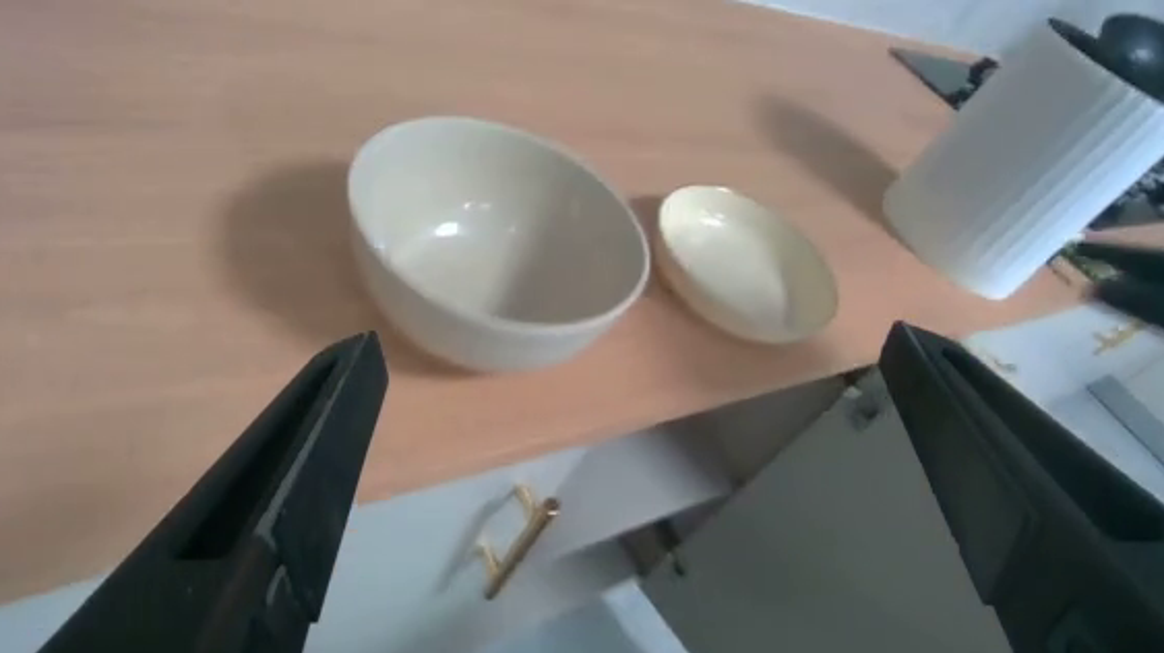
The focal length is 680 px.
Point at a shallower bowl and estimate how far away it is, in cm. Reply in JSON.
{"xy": [749, 261], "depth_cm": 46.8}
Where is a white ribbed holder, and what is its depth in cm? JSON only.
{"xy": [1036, 153], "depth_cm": 50.3}
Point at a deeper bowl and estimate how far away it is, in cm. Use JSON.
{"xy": [497, 236], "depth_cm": 36.2}
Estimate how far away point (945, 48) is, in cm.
106.9
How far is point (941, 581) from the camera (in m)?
0.70
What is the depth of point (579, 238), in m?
0.35
